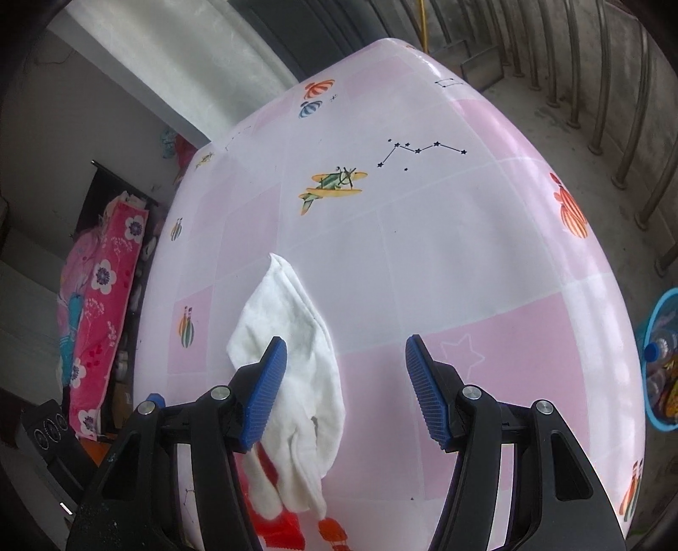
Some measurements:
Depth of the cloth seen at (293, 334) from the viewer? Roughly is fine. Reply in plain English.
The cloth seen at (293, 334) has a depth from the camera of 16 centimeters.

What's the distance to pixel (393, 96) from the camera position? Roughly is fine. Reply in plain English.
From the lens, pixel (393, 96) is about 22 centimeters away.

What's the distance from my viewpoint to the table seen at (423, 237)? Roughly is fine. Reply in plain English.
The table seen at (423, 237) appears at a camera distance of 14 centimeters.

With pixel (423, 237) as zero, what's the depth of pixel (218, 107)? Roughly is fine. Reply in plain English.
Depth-wise, pixel (218, 107) exceeds pixel (423, 237) by 48 centimeters.

Judge whether pixel (454, 401) lies more than 4 centimeters away from the camera. Return a boolean.
True

